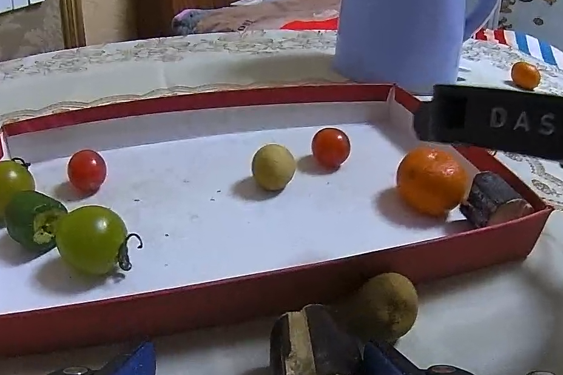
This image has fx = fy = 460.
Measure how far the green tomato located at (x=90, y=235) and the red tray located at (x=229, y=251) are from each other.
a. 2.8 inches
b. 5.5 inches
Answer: a
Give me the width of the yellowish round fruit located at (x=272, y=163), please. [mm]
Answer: 26 millimetres
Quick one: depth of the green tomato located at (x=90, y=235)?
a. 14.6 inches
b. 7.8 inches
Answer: b
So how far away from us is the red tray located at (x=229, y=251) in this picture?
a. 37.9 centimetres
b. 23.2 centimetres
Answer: b
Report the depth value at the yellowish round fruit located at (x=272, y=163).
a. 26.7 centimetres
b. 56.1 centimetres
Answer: a
